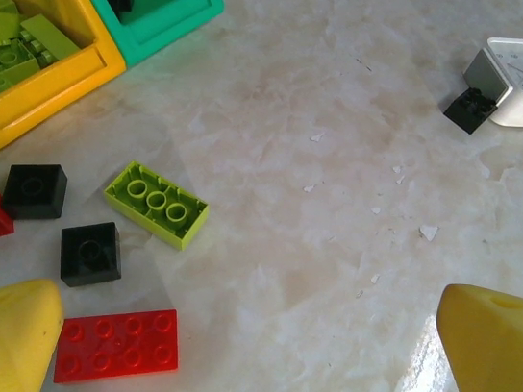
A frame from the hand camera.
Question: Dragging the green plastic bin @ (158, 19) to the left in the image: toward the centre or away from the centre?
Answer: Away from the centre.

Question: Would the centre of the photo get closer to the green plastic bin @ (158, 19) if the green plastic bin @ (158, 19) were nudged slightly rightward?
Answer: Yes.

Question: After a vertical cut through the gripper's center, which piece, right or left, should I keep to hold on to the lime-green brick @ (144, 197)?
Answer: Left.

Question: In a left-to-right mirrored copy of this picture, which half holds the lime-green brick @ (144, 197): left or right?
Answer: Right.

